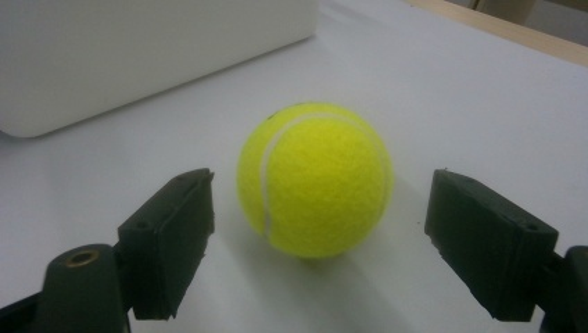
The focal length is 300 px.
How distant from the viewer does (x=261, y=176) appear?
0.371 feet

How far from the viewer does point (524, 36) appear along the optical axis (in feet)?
1.109

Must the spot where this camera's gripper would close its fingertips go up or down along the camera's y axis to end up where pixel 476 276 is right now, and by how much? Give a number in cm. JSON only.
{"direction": "down", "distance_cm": 2.0}

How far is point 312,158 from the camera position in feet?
0.344

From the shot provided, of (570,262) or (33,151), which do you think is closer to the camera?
(570,262)

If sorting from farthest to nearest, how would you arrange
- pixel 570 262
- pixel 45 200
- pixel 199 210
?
pixel 45 200
pixel 199 210
pixel 570 262

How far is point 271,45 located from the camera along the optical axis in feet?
0.872

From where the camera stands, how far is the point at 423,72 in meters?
0.249

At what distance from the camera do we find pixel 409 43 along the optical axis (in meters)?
0.283

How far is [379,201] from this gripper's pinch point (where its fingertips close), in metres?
0.025

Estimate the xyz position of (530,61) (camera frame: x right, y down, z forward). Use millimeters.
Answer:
(206, -91, 259)

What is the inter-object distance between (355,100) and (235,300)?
0.161 m

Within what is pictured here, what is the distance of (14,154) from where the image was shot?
0.647 ft

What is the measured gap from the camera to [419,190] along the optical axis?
0.559ft

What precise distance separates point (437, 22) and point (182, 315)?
0.346 m

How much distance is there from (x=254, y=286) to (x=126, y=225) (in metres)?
0.086

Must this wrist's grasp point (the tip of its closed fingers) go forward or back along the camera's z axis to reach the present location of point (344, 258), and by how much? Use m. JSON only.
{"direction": "forward", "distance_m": 0.033}

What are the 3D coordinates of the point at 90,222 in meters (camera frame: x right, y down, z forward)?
(-0.109, 0.030, 0.161)

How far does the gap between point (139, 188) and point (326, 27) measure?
240 mm

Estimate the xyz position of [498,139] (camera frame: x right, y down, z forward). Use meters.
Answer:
(0.135, -0.018, 0.196)

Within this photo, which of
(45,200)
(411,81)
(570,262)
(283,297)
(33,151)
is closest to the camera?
(570,262)

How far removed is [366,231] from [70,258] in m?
0.094

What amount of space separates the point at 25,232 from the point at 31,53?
10.2cm

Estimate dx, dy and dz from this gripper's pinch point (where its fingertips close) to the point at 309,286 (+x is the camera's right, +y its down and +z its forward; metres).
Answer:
(-0.001, 0.046, 0.025)

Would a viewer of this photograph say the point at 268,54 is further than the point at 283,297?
Yes

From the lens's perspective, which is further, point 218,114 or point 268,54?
point 268,54

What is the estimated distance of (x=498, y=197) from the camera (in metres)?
0.077
